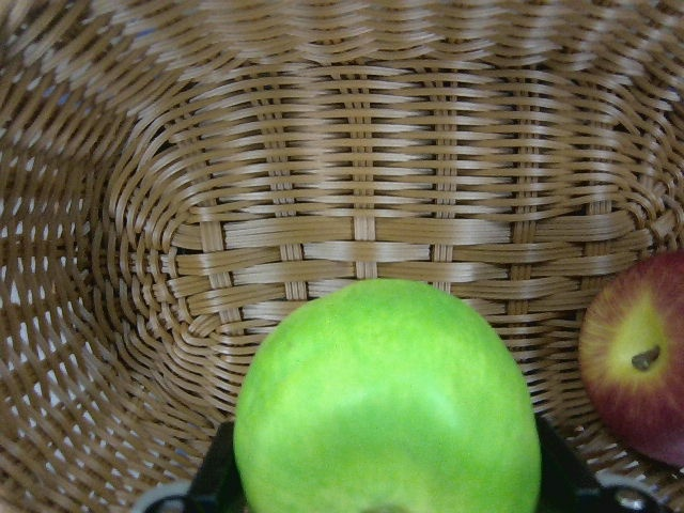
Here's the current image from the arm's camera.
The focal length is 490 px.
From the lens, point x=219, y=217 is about 20 cm away.
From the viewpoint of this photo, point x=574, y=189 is 21 cm away.
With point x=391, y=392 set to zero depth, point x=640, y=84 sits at 8 cm.
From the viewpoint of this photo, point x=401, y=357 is 12 cm away.
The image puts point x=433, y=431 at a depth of 12 cm.
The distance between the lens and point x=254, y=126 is 19 cm.
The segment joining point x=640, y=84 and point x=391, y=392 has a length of 17 cm.
